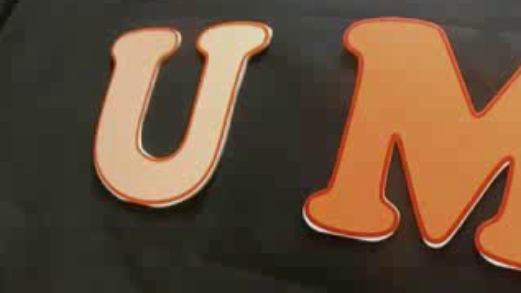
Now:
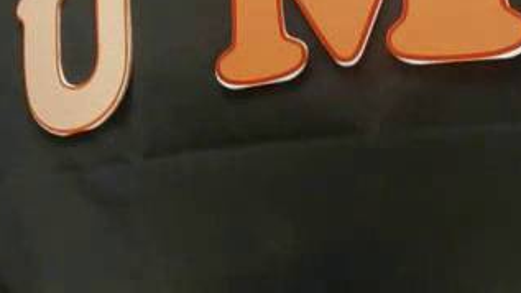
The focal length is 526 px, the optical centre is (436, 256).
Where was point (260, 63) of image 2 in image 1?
[350, 215]
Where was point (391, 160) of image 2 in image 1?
out of view
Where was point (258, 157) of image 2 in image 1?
out of view
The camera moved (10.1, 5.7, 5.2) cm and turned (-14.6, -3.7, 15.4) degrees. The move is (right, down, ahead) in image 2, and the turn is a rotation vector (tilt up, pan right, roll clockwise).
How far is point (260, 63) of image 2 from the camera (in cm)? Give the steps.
Same point in image 1: (350, 215)
Lens distortion: too large to triangulate
Depth ≈ 52.8 cm
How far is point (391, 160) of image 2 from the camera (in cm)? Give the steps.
Same point in image 1: out of view, so can't triangulate
Depth ≈ 54.6 cm
